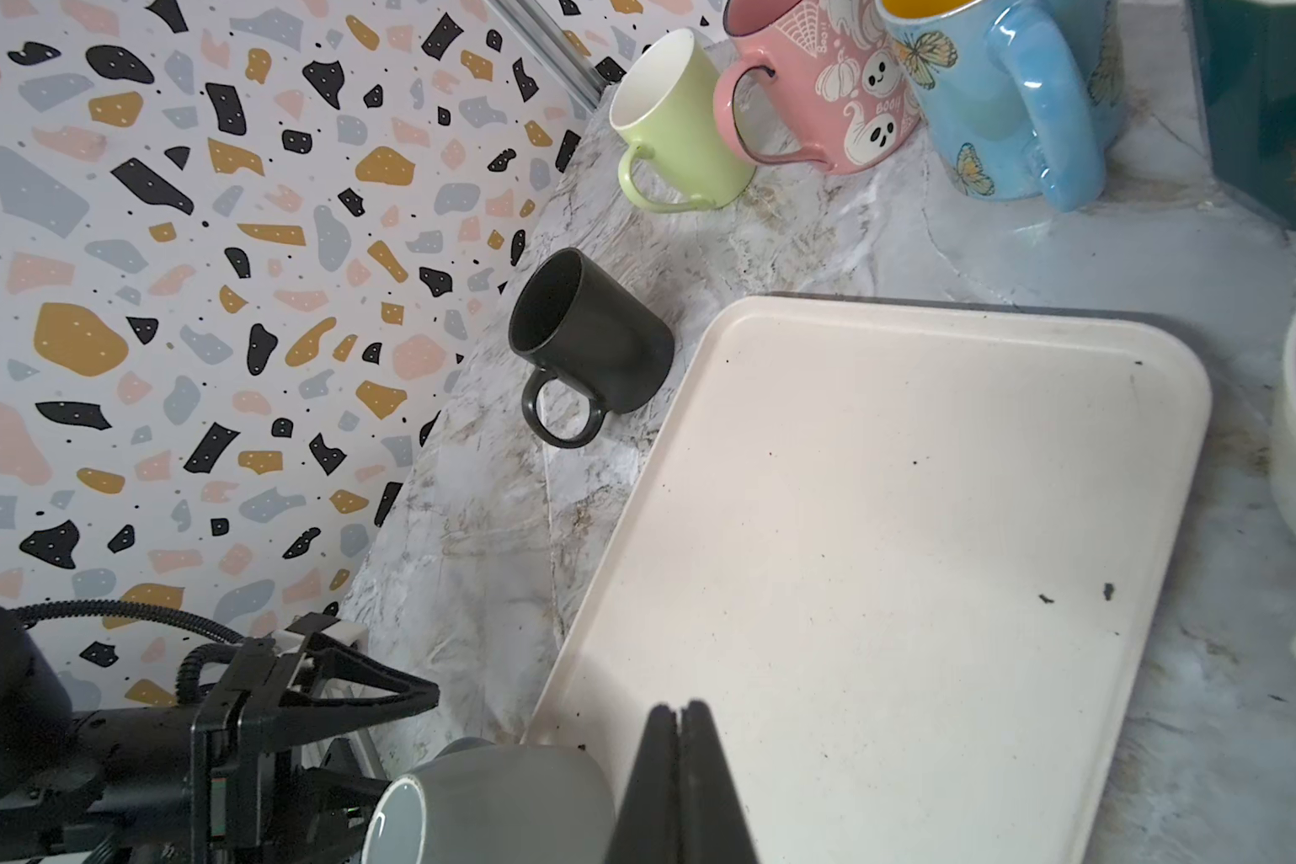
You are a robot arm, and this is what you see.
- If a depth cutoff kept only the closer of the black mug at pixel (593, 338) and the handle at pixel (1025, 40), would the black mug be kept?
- no
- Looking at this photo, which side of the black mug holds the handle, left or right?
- right
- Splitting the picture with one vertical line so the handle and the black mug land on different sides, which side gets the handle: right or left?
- right
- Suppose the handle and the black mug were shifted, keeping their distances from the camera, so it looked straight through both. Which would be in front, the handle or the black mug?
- the handle
